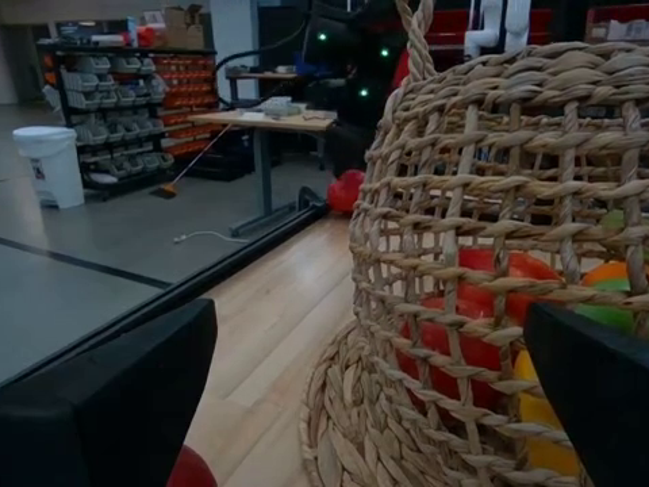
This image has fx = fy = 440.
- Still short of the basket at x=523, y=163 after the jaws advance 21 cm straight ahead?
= no
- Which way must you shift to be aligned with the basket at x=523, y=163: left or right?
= right
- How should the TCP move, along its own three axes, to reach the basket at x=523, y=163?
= right by 7.3 cm, then up by 2.3 cm, then forward by 10.3 cm
